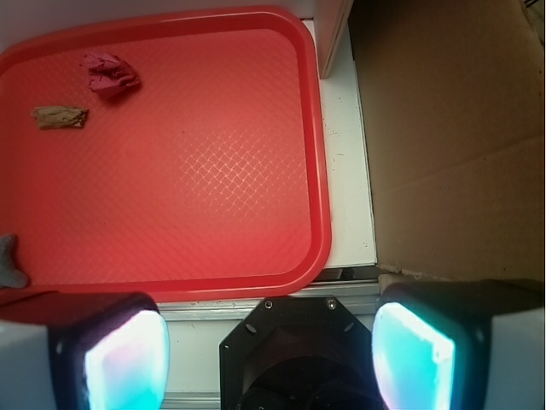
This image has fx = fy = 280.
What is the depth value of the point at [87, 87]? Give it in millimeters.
341 mm.
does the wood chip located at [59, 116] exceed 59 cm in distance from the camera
No.
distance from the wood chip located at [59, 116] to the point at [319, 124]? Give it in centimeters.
31.8 cm.
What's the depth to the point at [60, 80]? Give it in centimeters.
34.2 cm.
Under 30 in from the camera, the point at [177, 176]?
Yes.
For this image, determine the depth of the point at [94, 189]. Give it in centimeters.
33.1 cm.
